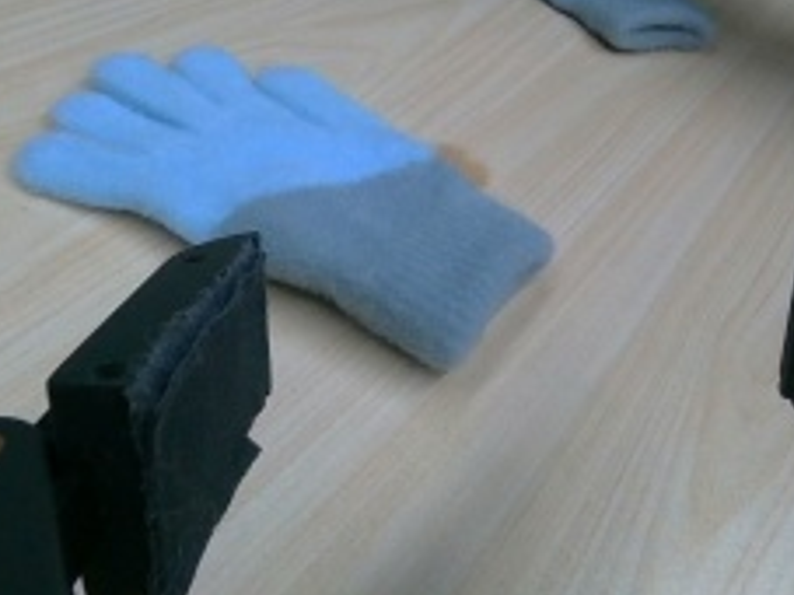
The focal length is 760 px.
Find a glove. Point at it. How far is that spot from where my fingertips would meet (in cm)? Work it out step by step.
Where the fingertips would meet: at (526, 285), depth ≈ 11.4 cm
Glove: at (197, 145), depth ≈ 20.1 cm
Forward = object depth - fingertip depth = 20.1 - 11.4 = 8.7 cm
Right of the fingertips ≈ -8.0 cm
Down from the fingertips ≈ -3.1 cm
Distance = sqrt(forward^2 + right^2 + down^2) = sqrt(8.7^2 + (-8.0)^2 + (-3.1)^2) = 12.2 cm
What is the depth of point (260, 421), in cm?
16.0
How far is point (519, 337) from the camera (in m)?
0.194
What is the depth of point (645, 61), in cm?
31.6
